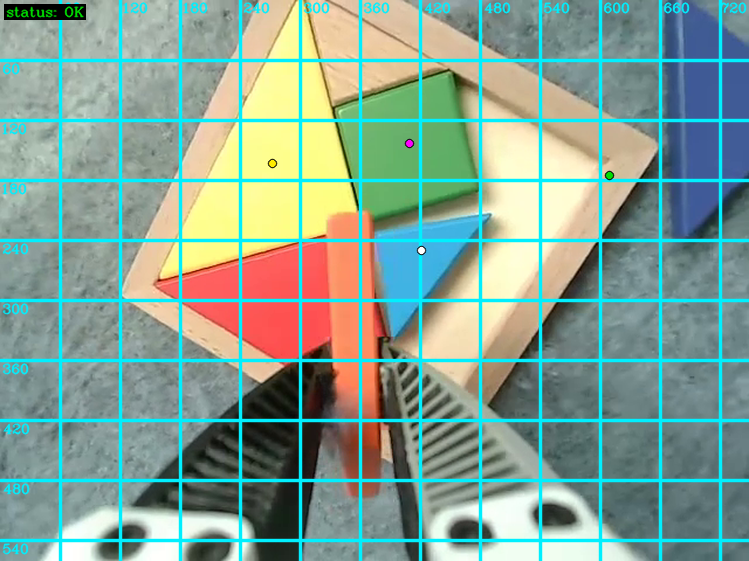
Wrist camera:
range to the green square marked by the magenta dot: 15.3 cm
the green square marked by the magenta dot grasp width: 3.6 cm
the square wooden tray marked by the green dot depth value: 14.7 cm
